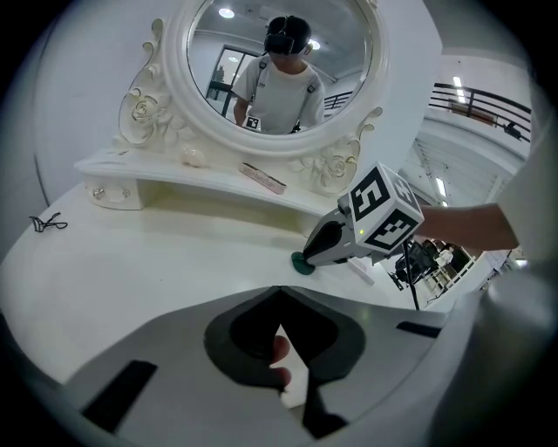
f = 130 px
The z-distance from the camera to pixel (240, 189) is 22.6 centimetres.
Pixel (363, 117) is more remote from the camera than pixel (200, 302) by 12.9 centimetres.
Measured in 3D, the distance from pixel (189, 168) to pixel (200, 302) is 23.4 centimetres.
